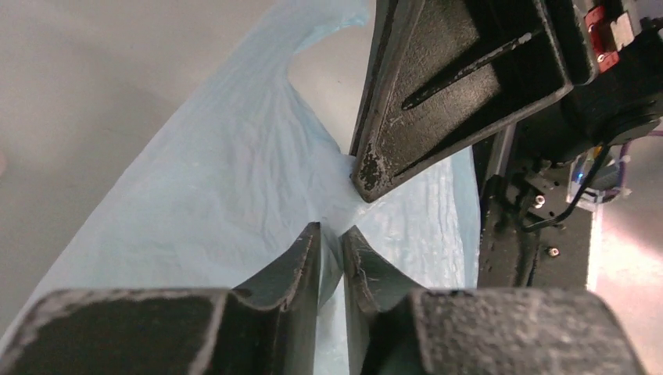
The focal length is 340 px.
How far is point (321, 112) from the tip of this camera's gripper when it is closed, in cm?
25.3

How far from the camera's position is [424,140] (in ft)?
0.41

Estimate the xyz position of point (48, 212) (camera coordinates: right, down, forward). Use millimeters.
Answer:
(-252, 21, 294)

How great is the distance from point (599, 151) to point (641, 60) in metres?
0.16

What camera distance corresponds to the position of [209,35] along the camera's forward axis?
1.299ft

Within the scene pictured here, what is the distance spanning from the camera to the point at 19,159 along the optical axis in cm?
30.7

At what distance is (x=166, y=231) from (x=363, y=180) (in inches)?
9.56

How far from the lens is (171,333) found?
0.03 m

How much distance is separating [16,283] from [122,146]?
140 mm

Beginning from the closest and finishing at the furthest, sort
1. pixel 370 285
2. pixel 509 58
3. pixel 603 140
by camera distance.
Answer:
pixel 370 285 → pixel 509 58 → pixel 603 140

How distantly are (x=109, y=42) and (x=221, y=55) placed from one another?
0.12 meters

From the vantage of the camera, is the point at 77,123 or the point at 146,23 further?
the point at 146,23

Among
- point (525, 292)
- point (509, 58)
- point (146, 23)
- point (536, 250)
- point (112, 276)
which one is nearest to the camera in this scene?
point (525, 292)

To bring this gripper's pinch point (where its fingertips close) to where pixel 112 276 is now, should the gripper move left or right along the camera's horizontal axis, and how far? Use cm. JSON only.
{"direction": "left", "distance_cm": 18.5}

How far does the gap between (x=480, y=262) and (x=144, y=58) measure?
42.1cm

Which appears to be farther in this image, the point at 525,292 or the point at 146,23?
the point at 146,23

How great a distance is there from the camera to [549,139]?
36.6 cm

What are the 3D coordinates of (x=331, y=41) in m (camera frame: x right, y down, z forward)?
(-0.004, -0.185, 0.423)

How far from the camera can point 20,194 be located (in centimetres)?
29.6

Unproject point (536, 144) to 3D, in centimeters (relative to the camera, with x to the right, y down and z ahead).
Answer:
(23.2, -4.9, 38.2)

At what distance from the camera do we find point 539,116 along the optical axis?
0.37m

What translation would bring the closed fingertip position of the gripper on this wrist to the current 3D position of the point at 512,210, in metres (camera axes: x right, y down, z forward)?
(0.195, 0.005, 0.214)

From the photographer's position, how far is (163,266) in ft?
0.95

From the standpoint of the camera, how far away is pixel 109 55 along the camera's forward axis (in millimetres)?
365

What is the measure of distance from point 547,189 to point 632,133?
3.77 inches

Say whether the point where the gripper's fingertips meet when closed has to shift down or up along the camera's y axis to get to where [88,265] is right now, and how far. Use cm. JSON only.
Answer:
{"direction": "down", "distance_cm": 4.6}

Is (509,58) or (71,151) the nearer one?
(509,58)
